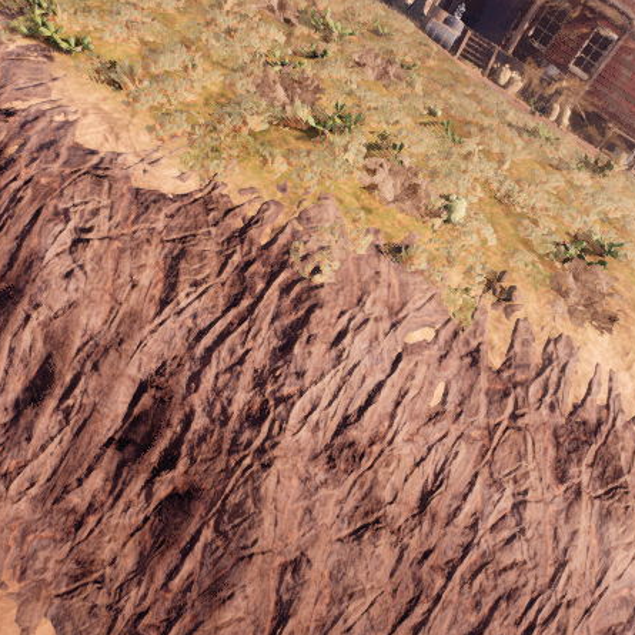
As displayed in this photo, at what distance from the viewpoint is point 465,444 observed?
6.04 metres

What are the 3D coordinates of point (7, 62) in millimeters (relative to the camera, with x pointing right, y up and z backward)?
(-4795, 4001, -7379)

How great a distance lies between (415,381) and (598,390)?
2.82 m

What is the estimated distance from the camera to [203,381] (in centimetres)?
614

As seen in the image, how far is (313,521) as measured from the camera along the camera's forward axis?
610cm

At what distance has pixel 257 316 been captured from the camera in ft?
20.3

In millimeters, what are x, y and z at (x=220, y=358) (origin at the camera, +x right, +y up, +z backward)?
(-1241, -524, -6121)

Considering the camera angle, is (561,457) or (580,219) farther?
(580,219)

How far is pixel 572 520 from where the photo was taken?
5915mm

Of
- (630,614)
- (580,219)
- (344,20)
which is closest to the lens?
(630,614)

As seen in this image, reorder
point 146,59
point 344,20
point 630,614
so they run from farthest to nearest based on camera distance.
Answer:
point 344,20 → point 146,59 → point 630,614

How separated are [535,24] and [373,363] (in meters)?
17.2

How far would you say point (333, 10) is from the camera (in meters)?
12.1

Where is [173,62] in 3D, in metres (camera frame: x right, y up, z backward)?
(-2.61, 4.69, -8.40)

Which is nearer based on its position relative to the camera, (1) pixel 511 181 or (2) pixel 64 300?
(2) pixel 64 300

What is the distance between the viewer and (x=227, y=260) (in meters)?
6.35

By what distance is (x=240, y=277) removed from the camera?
20.6 feet

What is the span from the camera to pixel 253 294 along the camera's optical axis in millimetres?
6227

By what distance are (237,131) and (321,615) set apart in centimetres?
725

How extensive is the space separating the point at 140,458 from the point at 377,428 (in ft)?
10.4

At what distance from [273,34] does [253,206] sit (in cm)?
618

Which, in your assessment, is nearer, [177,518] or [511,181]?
[177,518]

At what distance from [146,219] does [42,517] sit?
425 centimetres
